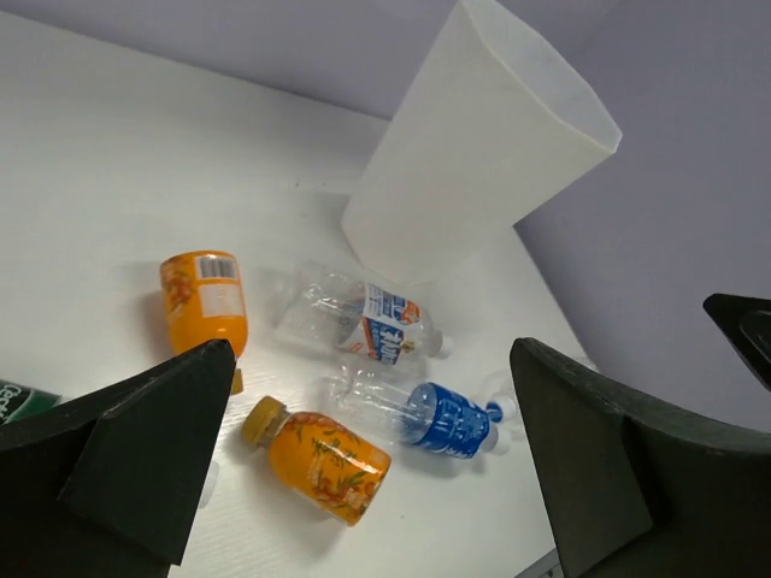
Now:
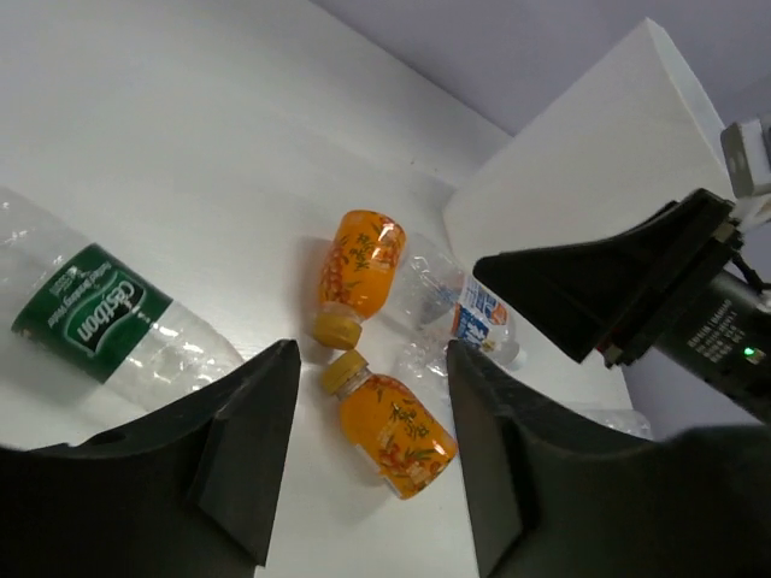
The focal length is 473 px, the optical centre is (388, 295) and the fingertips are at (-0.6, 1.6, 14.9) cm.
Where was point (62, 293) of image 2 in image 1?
out of view
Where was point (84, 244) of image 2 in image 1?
out of view
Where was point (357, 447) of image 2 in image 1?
[294, 490]
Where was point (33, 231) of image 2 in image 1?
out of view
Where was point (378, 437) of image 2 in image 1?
[308, 476]
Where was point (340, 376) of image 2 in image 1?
[259, 426]
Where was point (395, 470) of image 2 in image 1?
[333, 502]
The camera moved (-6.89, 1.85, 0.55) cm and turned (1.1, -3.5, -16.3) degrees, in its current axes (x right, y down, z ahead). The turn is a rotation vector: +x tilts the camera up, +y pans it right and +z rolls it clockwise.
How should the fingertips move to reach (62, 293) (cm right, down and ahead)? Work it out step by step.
In image 1: out of view, so can't triangulate
Depth ~ 24.7 cm
Right of the camera ~ -17.3 cm
Down from the camera ~ -0.1 cm
From the fingertips = (right, down, depth) - fingertips = (-17.3, -0.1, 24.7) - (-0.6, 1.6, 14.9) = (-16.7, -1.7, 9.8) cm
Between the fingers? no
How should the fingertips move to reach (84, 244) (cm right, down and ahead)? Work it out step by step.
In image 1: out of view, so can't triangulate
Depth ~ 27.3 cm
Right of the camera ~ -17.8 cm
Down from the camera ~ -3.0 cm
From the fingertips = (right, down, depth) - fingertips = (-17.8, -3.0, 27.3) - (-0.6, 1.6, 14.9) = (-17.2, -4.6, 12.4) cm
Between the fingers? no
